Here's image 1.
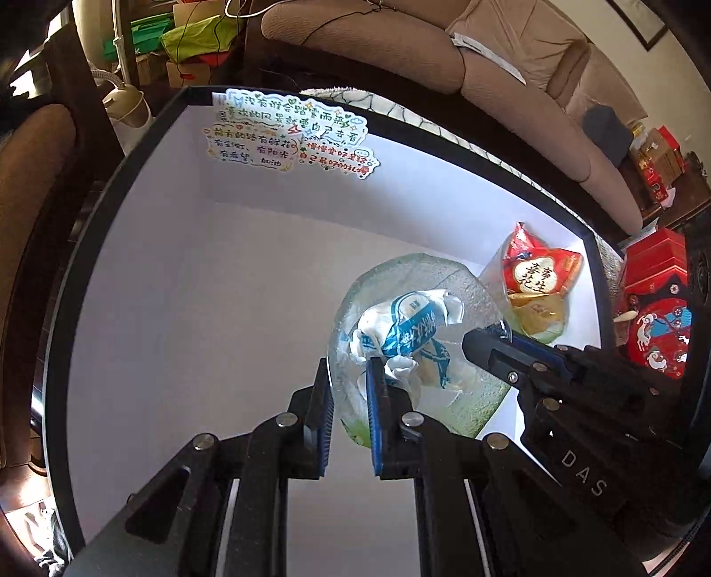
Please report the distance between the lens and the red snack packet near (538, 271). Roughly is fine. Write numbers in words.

one hundred eighty-two millimetres

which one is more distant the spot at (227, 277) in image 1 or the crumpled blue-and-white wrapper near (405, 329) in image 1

the spot at (227, 277) in image 1

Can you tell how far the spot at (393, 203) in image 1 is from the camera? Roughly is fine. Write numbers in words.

one hundred ninety-four millimetres

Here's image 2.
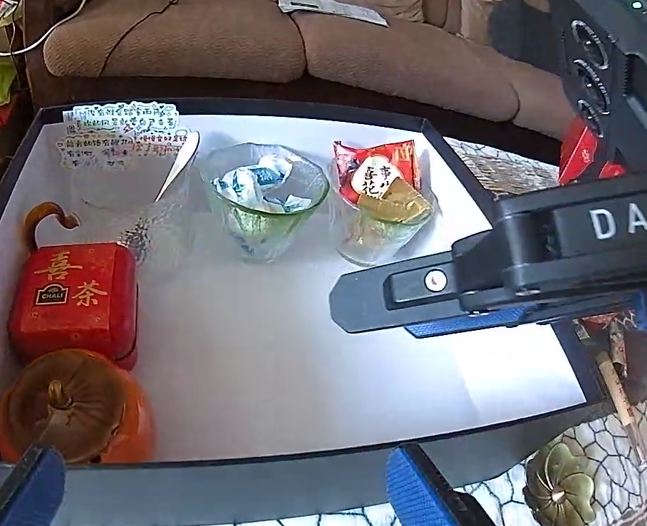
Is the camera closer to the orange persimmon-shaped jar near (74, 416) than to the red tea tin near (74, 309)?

yes

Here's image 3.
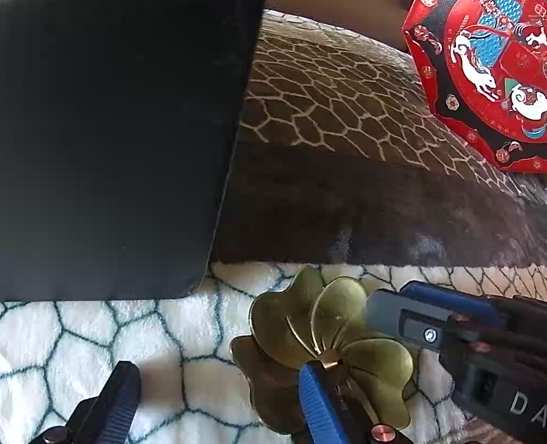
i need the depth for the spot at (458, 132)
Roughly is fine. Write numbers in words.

three hundred eighteen millimetres

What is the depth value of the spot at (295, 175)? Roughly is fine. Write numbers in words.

one hundred eighty-seven millimetres

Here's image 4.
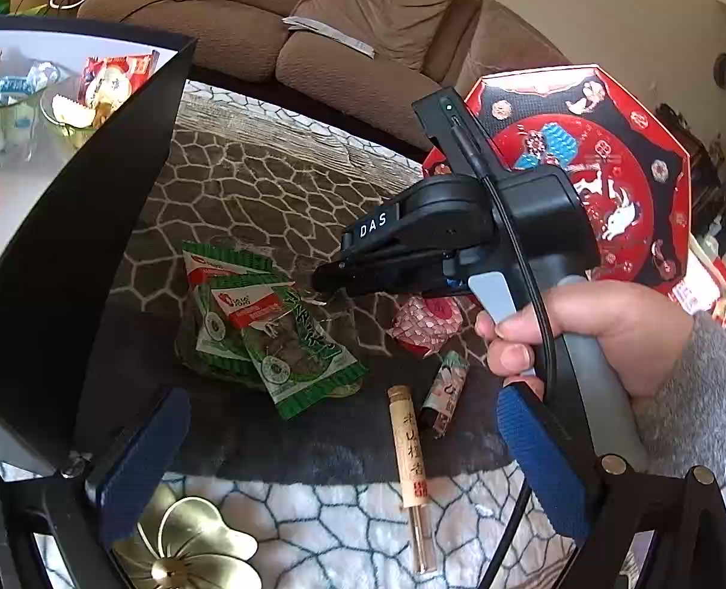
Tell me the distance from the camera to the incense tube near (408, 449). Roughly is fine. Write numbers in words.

two hundred eight millimetres

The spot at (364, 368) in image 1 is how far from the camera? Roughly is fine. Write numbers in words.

one hundred five millimetres

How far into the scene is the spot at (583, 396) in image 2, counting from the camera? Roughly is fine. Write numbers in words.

two hundred twelve millimetres

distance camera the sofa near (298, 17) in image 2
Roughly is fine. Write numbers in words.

one thousand forty-eight millimetres

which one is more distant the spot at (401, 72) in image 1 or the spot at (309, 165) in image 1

the spot at (401, 72) in image 1

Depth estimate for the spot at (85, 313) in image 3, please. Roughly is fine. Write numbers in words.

one hundred eight millimetres

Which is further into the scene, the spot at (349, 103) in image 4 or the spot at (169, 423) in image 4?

the spot at (349, 103) in image 4

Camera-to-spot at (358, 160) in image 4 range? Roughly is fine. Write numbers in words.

four hundred fifty-three millimetres

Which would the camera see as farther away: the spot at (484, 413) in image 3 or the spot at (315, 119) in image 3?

the spot at (315, 119) in image 3

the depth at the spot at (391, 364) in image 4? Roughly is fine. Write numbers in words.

two hundred sixty-two millimetres

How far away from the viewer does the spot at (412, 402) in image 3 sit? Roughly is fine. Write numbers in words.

one hundred twenty-three millimetres

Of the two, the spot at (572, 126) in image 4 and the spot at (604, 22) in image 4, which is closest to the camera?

the spot at (572, 126) in image 4

